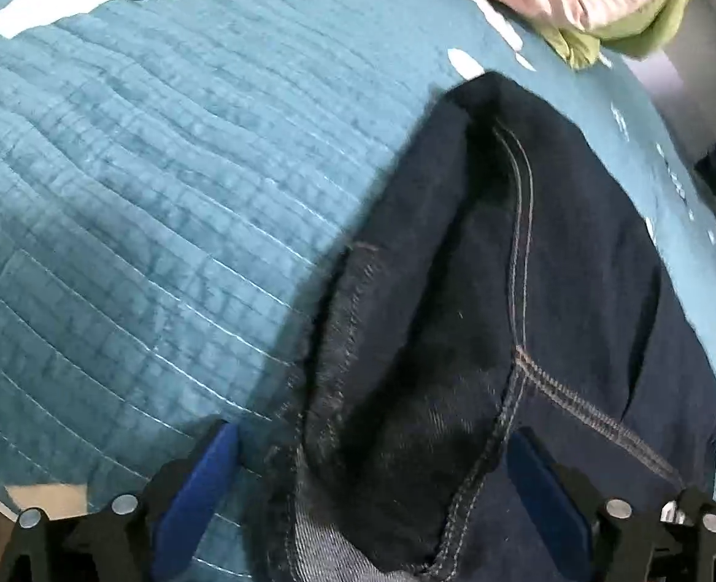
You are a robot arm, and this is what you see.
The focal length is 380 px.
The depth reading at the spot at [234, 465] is 10 cm.
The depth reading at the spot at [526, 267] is 14 cm.
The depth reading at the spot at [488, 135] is 18 cm.
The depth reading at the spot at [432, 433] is 11 cm.
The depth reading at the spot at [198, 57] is 15 cm.
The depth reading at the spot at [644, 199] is 37 cm.
